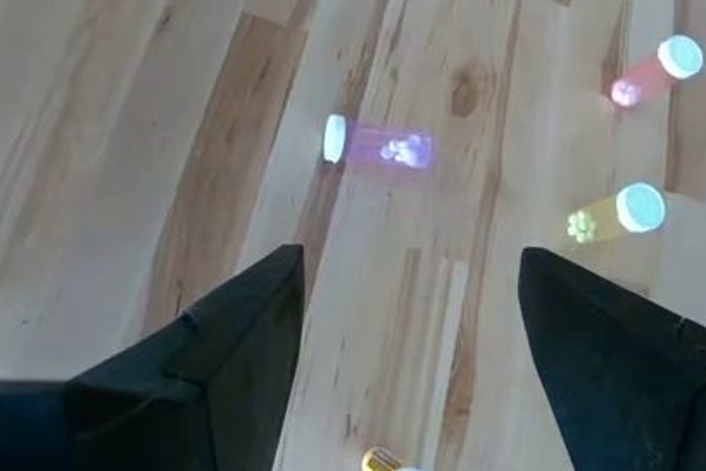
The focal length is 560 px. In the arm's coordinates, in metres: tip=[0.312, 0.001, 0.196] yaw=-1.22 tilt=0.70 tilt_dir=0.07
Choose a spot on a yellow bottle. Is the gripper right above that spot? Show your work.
Yellow bottle: at (613, 214)
Going straight down, the gripper lands at: (303, 332)
Offset right in the picture ≈ 0.168 m
Offset up in the picture ≈ 0.062 m
Picture right, in the arm's axes = (cos(yaw), sin(yaw)) = (cos(-1.22), sin(-1.22)) = (0.344, -0.939)
Picture up, in the arm's axes = (-sin(yaw), cos(yaw)) = (0.939, 0.344)
Move = offset right * picture right + offset up * picture up = 0.168 * (0.344, -0.939) + 0.062 * (0.939, 0.344) = (0.116, -0.136) m
Target = tip + move = (0.312, 0.001) + (0.116, -0.136) = (0.428, -0.135) m
Length of the move = sqrt(0.116^2 + (-0.136)^2) = 0.179 m
Lined up (within 0.02 m)? 0.179 >= 0.02, so no
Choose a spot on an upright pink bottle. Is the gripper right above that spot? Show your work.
Upright pink bottle: at (653, 69)
Going straight down, the gripper lands at: (303, 332)
Offset right in the picture ≈ 0.214 m
Offset up in the picture ≈ 0.162 m
Picture right, in the arm's axes = (cos(yaw), sin(yaw)) = (cos(-1.22), sin(-1.22)) = (0.344, -0.939)
Picture up, in the arm's axes = (-sin(yaw), cos(yaw)) = (0.939, 0.344)
Move = offset right * picture right + offset up * picture up = 0.214 * (0.344, -0.939) + 0.162 * (0.939, 0.344) = (0.226, -0.145) m
Target = tip + move = (0.312, 0.001) + (0.226, -0.145) = (0.538, -0.144) m
Length of the move = sqrt(0.226^2 + (-0.145)^2) = 0.269 m
Lined up (within 0.02 m)? 0.269 >= 0.02, so no
